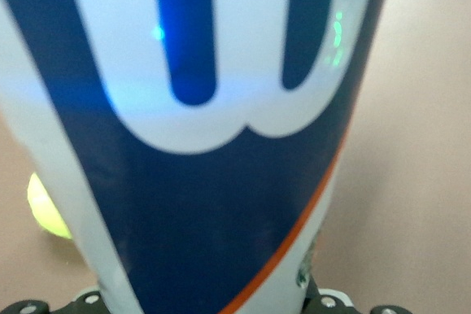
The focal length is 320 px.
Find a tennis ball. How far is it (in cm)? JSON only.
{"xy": [45, 213], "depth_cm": 20.9}
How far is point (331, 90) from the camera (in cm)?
5.7
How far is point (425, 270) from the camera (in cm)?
23.1
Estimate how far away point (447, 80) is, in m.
0.386
